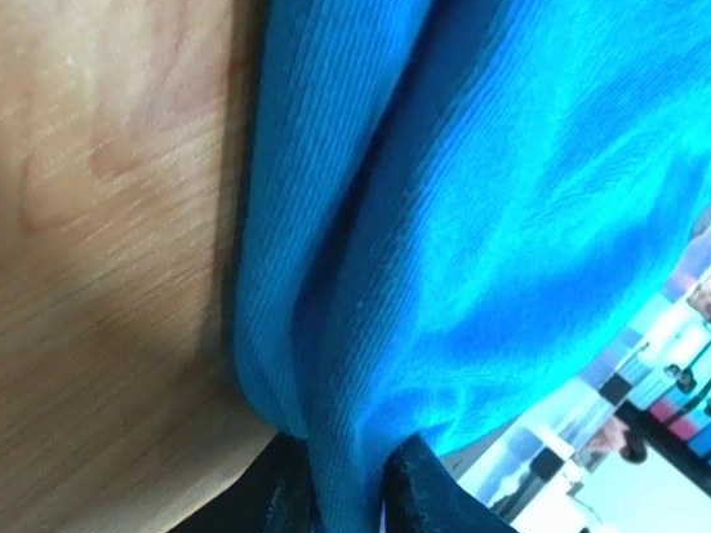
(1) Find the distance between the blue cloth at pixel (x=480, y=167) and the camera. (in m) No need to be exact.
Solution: 0.09 m
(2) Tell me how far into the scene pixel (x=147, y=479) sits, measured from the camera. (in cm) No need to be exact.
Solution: 11 cm
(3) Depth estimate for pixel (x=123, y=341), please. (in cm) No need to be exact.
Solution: 8 cm
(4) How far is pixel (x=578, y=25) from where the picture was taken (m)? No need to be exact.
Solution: 0.09 m
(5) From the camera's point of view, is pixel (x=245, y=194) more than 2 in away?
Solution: Yep
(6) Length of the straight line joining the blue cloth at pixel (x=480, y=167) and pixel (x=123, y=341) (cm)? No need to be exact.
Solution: 4 cm
